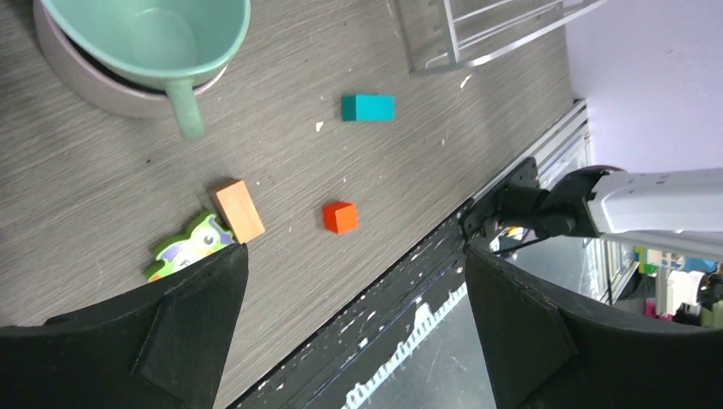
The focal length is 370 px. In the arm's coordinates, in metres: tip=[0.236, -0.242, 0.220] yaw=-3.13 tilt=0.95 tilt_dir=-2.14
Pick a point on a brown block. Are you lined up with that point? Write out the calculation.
Brown block: at (229, 195)
Going straight down, the gripper lands at: (215, 205)
Error right in the image ~ 0.009 m
Error up in the image ~ 0.008 m
Image right, in the arm's axes = (cos(yaw), sin(yaw)) = (cos(-3.13), sin(-3.13)) = (-1.000, -0.012)
Image up, in the arm's axes = (-sin(yaw), cos(yaw)) = (0.012, -1.000)
Move = error right * image right + error up * image up = 0.009 * (-1.000, -0.012) + 0.008 * (0.012, -1.000) = (-0.009, -0.008) m
New position = tip + move = (0.236, -0.242) + (-0.009, -0.008) = (0.227, -0.250) m
Length of the move = sqrt((-0.009)**2 + (-0.008)**2) = 0.012 m
Lined up (within 0.02 m)? 0.012 < 0.02, so yes
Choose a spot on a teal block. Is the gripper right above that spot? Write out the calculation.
Teal block: at (365, 108)
Going straight down, the gripper lands at: (215, 205)
Error right in the image ~ 0.144 m
Error up in the image ~ 0.086 m
Image right, in the arm's axes = (cos(yaw), sin(yaw)) = (cos(-3.13), sin(-3.13)) = (-1.000, -0.012)
Image up, in the arm's axes = (-sin(yaw), cos(yaw)) = (0.012, -1.000)
Move = error right * image right + error up * image up = 0.144 * (-1.000, -0.012) + 0.086 * (0.012, -1.000) = (-0.143, -0.088) m
New position = tip + move = (0.236, -0.242) + (-0.143, -0.088) = (0.093, -0.330) m
Length of the move = sqrt((-0.143)**2 + (-0.088)**2) = 0.168 m
Lined up (within 0.02 m)? 0.168 >= 0.02, so no
